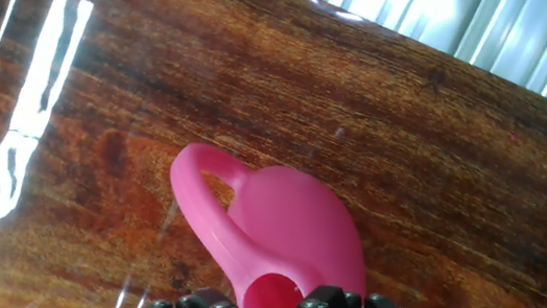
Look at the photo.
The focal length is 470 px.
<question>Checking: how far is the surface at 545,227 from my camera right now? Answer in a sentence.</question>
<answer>In camera coordinates, the surface at 545,227 has a depth of 496mm.</answer>
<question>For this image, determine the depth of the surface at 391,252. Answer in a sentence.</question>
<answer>Seen from the camera, the surface at 391,252 lies at a depth of 514mm.</answer>
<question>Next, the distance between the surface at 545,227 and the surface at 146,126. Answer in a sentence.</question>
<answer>The distance separating the surface at 545,227 and the surface at 146,126 is roughly 443mm.</answer>
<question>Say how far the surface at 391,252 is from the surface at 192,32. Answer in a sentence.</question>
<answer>Measured in 3D, the distance from the surface at 391,252 to the surface at 192,32 is 324mm.</answer>
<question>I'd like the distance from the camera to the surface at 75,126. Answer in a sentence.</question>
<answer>From where the picture was taken, the surface at 75,126 is about 541mm away.</answer>
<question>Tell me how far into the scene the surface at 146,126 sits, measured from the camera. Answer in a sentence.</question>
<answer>In this image, the depth of the surface at 146,126 is roughly 532mm.</answer>
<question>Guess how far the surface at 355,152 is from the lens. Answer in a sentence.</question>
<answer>From where the picture was taken, the surface at 355,152 is about 511mm away.</answer>
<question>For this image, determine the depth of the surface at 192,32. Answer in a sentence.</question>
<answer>The distance from the camera to the surface at 192,32 comes out to 519mm.</answer>
